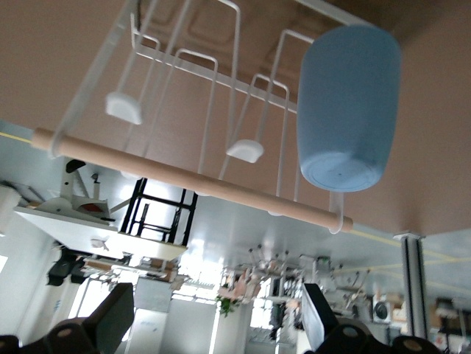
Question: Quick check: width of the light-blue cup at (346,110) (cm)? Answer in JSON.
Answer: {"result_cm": 6.8}

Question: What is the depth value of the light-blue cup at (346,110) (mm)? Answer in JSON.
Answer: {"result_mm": 183}

